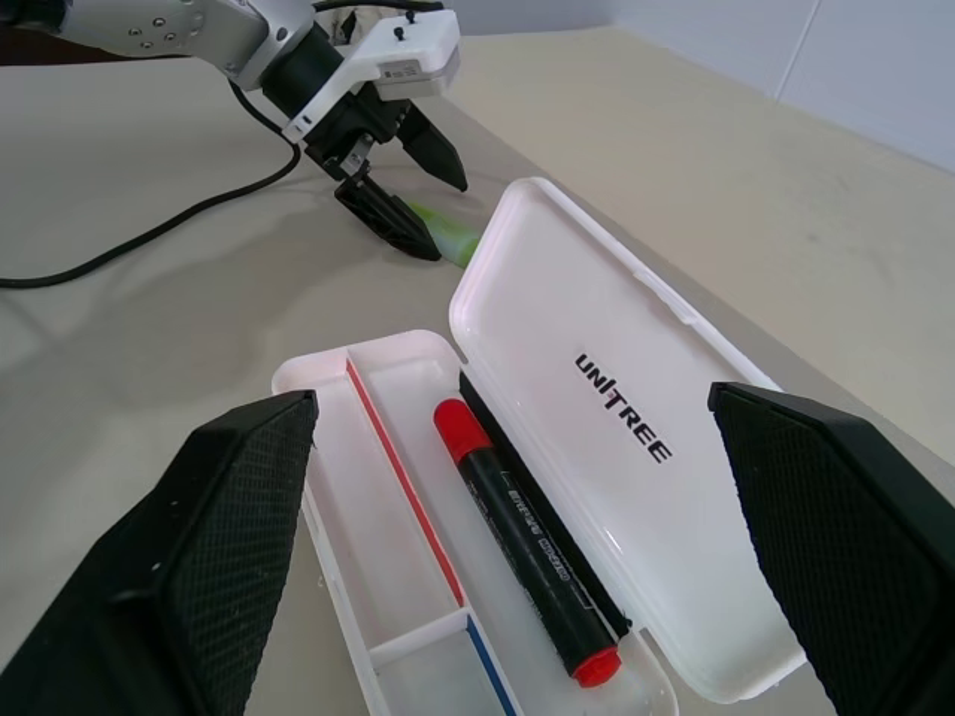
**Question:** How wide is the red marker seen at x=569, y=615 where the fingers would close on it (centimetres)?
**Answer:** That'd be about 1.7 cm.

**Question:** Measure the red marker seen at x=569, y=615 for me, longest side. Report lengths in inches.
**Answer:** close to 4.9 in

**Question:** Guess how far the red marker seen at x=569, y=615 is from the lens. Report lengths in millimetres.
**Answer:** The camera is 199 mm from the red marker seen at x=569, y=615.

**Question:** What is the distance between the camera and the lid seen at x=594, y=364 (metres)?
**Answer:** It's 0.224 m away.

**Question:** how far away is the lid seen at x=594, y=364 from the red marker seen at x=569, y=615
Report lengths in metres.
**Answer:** I get 0.090 m.

